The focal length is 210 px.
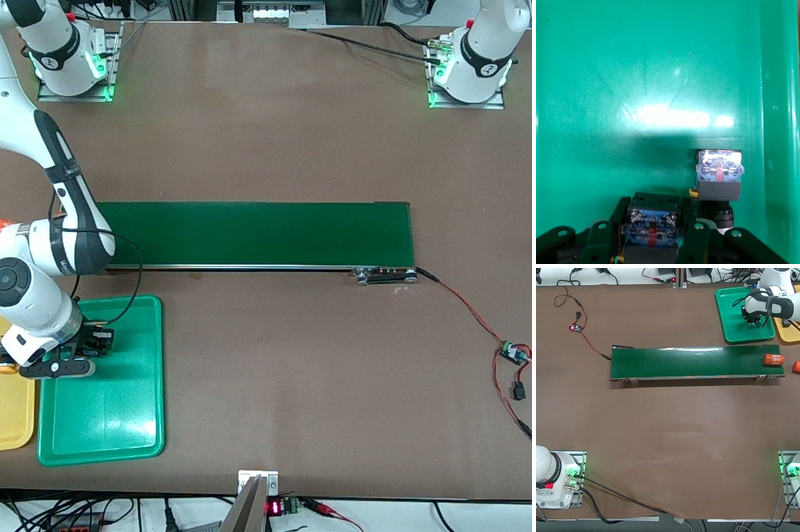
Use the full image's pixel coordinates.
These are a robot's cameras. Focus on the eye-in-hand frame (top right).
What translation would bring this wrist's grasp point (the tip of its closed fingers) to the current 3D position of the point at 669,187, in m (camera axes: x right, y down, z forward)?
(0.010, -0.010, 0.029)

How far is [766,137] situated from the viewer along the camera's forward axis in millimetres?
190

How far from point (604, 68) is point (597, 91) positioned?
2.2cm

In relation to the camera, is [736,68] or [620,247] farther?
[736,68]

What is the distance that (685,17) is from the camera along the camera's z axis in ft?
0.64

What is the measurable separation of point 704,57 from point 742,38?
0.04 metres

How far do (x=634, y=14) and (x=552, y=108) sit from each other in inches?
4.52

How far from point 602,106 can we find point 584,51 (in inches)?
2.07

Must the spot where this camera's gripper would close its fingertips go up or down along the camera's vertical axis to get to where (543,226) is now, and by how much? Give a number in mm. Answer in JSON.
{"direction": "down", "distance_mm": 27}

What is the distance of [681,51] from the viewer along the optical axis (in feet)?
0.64

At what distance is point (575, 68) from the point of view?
0.20 meters

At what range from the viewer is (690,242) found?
3.82 inches

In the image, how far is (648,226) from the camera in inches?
5.14

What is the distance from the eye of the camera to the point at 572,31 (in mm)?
195

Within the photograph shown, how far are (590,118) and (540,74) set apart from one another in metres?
0.06

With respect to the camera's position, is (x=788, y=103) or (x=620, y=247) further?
(x=788, y=103)

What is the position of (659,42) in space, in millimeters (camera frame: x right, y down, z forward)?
(-8, -82, 194)

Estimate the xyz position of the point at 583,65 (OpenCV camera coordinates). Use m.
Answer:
(-0.078, -0.061, 0.195)

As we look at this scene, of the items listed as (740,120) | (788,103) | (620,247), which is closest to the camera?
(620,247)

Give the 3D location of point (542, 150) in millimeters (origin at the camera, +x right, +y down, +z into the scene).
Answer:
(-115, 16, 195)

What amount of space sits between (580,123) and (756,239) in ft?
0.54

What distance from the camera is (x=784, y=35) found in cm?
17.2

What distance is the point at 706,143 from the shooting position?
0.632 feet

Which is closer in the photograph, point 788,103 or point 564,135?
point 788,103

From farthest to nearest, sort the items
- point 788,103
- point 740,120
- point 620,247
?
point 740,120, point 788,103, point 620,247

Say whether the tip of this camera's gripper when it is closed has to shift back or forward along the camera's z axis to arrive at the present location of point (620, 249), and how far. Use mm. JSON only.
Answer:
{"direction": "back", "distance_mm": 34}

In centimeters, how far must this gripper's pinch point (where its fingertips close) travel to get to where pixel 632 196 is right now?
3.8
